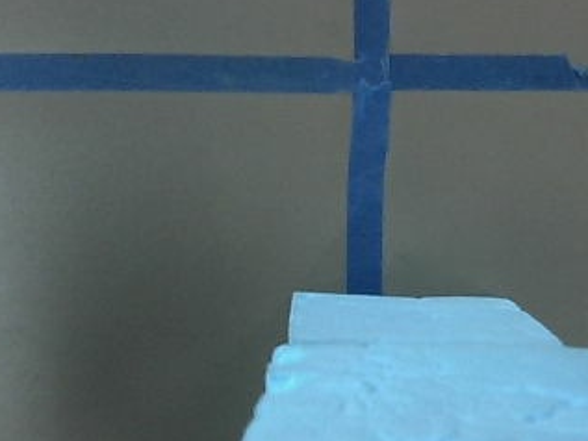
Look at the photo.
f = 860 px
Depth reading at the surface at <160, 75>? No need to be exact. Write numbers in words.
twenty-four centimetres

Depth reading at the surface at <360, 115>? No need to be exact. Write numbers in words.
twenty-four centimetres

Depth reading at the surface at <394, 289>? No need to be exact. Write numbers in words.
twenty-four centimetres

Depth reading at the surface at <80, 354>? No need to be exact. Write numbers in words.
twenty-five centimetres

Depth reading at the surface at <221, 50>? No need to be exact. Write numbers in words.
twenty-four centimetres

Depth reading at the surface at <197, 338>? No need to be exact. Write numbers in words.
twenty-four centimetres

